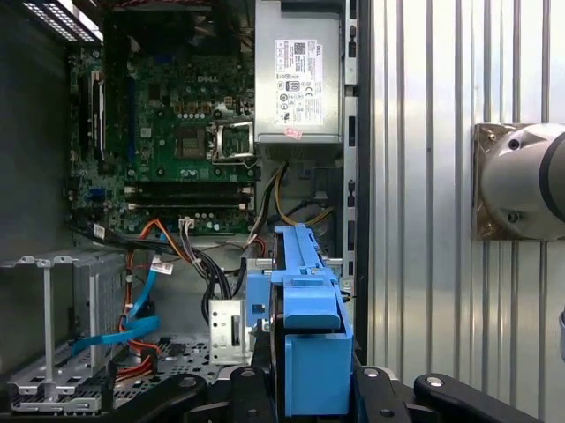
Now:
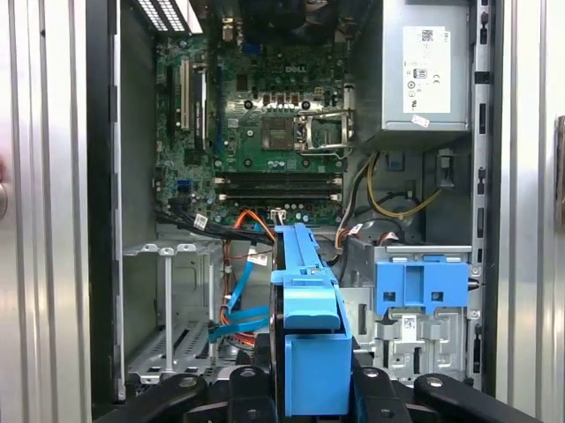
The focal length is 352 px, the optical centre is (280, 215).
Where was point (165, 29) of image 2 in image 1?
[75, 39]
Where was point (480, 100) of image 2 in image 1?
[349, 113]
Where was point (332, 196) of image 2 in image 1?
[240, 206]
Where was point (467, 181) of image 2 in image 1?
[339, 194]
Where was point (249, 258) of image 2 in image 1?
[152, 267]
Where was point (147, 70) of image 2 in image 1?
[58, 80]
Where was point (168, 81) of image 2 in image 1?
[79, 91]
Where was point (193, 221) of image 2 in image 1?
[93, 231]
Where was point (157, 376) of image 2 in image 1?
[36, 386]
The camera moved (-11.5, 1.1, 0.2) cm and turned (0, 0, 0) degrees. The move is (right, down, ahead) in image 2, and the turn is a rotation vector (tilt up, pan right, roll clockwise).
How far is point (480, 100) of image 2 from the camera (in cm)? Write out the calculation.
Match in image 1: (349, 113)
Lens distortion: small
Corrected for the turn = (349, 113) rotated by (0, 0, 0) degrees = (349, 113)
Shift in x = 349 - 480 = -131 px
Pixels from centre = 349 - 280 = 69 px
Depth = (focal length × move right - pixels from centre × move ahead) / shift = (352 × (-11.5) - 69 × 0.2) / (-131) = (-4048 - 13.8) / (-131) = -4061.8 / (-131) = 31.0 cm
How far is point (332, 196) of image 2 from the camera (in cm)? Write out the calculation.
Match in image 1: (240, 206)
Lens distortion: small
Corrected for the turn = (240, 206) rotated by (0, 0, 0) degrees = (240, 206)
Shift in x = 240 - 332 = -92 px
Pixels from centre = 240 - 280 = -40 px
Depth = (focal length × move right - pixels from centre × move ahead) / shift = (352 × (-11.5) - (-40) × 0.2) / (-92) = (-4048 - (-8)) / (-92) = -4040 / (-92) = 43.9 cm
